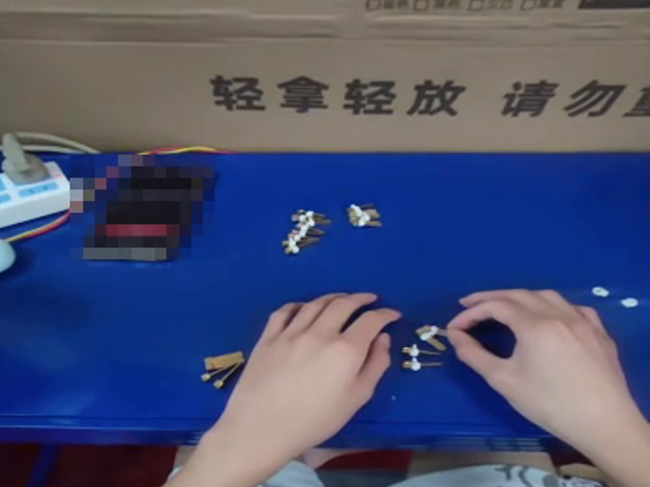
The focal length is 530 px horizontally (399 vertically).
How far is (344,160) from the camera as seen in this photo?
0.608 metres

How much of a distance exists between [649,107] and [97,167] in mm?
545

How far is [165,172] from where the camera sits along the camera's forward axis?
0.516 meters

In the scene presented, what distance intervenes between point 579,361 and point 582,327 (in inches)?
1.29

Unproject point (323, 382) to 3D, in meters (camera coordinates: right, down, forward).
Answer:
(0.000, 0.109, 0.298)

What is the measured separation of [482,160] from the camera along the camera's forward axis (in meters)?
0.608

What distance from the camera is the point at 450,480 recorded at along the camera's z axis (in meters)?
0.495

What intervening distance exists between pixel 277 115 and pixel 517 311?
349 mm

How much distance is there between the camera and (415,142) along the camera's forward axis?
0.576 meters

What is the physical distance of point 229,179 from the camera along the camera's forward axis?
1.873 feet

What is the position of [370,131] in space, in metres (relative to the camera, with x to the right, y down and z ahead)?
(0.046, -0.144, 0.560)

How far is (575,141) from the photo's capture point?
573 millimetres

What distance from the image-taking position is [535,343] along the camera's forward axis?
302mm

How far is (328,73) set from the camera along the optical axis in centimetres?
49.9

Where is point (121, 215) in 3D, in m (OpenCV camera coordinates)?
(-0.178, -0.030, 0.472)
